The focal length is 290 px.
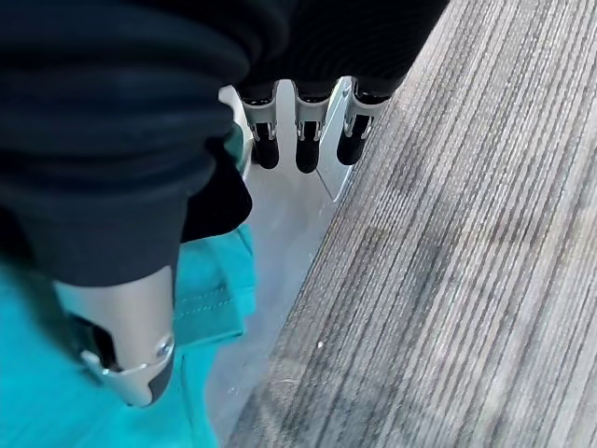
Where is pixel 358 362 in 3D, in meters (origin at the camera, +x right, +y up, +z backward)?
(0.066, -0.111, -0.261)

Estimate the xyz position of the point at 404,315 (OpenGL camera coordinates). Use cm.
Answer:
(10.5, -6.8, -25.7)

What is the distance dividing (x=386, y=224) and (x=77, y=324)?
256 mm

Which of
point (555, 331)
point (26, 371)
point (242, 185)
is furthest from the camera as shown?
point (555, 331)

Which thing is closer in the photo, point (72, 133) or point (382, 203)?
point (72, 133)

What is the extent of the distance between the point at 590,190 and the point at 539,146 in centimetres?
5.2

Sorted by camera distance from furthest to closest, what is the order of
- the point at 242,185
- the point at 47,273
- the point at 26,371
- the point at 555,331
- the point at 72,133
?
the point at 555,331 > the point at 242,185 > the point at 26,371 > the point at 47,273 > the point at 72,133

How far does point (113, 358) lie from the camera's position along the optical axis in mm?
72

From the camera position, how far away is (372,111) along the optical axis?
126mm

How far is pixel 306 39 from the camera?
0.066 m

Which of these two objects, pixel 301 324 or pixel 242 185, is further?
pixel 301 324

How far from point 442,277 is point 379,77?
0.219 m

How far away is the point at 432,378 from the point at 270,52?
266mm

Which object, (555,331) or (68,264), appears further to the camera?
(555,331)

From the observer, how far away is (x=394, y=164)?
0.936 feet

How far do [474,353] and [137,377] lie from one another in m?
0.254

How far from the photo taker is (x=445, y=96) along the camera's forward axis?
0.284 metres

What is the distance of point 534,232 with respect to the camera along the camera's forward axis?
240 mm

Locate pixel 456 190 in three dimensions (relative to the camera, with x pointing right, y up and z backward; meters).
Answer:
(0.155, 0.042, -0.264)

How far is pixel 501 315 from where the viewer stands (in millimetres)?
235

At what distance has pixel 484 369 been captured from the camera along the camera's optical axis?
9.09 inches

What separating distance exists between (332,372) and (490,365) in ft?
0.411

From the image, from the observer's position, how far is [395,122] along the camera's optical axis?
11.51 inches
